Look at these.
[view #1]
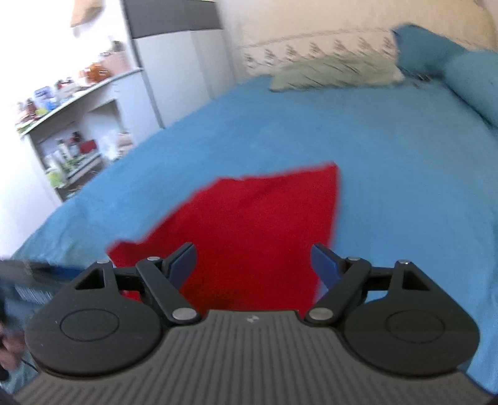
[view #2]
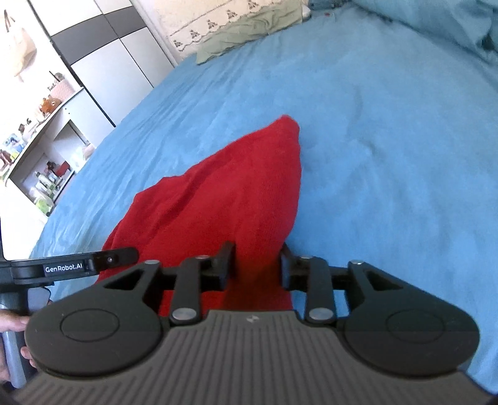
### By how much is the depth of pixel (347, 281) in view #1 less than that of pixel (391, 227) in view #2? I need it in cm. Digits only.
6.6

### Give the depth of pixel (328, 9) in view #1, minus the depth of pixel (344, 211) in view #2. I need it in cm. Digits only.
79.6

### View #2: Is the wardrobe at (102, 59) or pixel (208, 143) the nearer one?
pixel (208, 143)

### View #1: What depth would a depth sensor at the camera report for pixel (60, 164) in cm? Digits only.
88.4

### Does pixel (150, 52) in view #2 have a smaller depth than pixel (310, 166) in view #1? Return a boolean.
False

